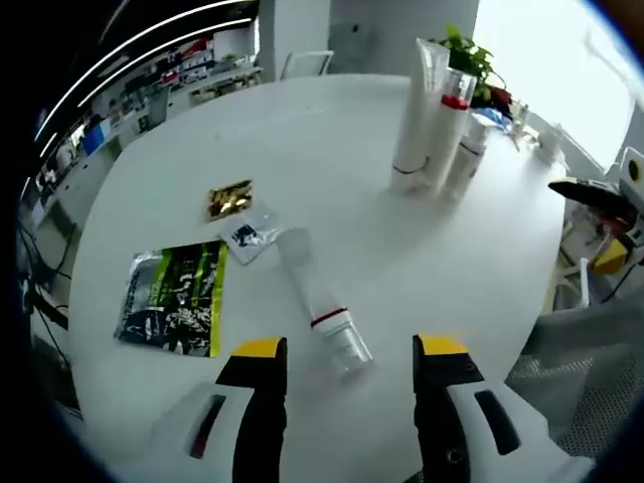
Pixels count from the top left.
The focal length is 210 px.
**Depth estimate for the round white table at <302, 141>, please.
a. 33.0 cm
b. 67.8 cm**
a

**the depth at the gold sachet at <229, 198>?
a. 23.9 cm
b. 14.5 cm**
a

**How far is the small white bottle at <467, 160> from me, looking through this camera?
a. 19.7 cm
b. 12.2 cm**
a

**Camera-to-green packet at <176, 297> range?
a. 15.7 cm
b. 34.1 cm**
a

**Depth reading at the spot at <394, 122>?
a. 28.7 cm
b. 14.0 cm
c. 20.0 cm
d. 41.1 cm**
d

